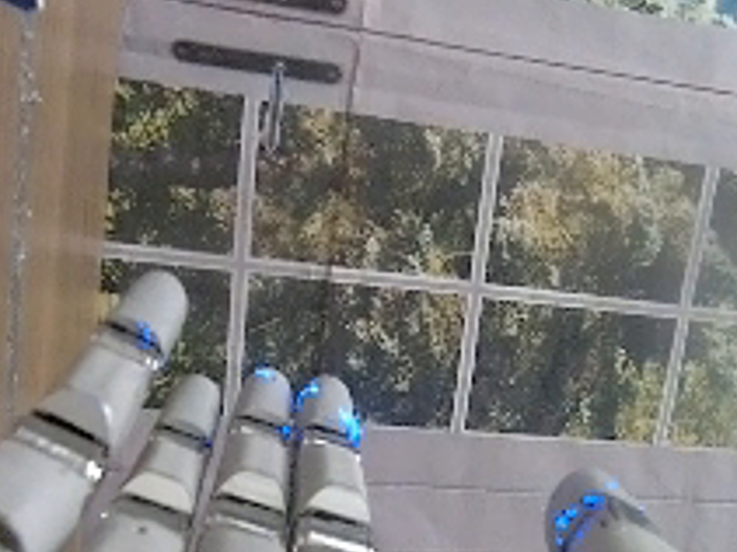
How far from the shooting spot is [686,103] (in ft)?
2.26

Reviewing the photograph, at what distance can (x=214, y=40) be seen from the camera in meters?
0.62

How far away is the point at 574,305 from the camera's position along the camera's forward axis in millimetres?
685

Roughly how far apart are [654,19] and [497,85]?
0.14 meters

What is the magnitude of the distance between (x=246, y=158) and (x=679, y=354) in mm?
410

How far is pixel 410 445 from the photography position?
0.67m

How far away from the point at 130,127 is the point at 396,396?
284 mm

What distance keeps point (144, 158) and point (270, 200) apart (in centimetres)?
9.8

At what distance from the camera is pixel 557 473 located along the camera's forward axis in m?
0.69

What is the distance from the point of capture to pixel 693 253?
701mm

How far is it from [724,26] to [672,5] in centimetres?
4.9

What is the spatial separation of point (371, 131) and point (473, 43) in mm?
101

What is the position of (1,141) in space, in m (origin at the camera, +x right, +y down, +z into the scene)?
(-0.144, -0.046, 0.319)

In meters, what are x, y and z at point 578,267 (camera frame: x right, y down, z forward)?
(0.179, -0.003, 0.683)

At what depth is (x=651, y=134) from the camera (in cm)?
68.5

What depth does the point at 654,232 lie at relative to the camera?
2.275 feet

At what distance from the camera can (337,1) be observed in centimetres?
63.2

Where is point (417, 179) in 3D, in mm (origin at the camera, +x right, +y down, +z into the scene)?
(39, -66, 652)
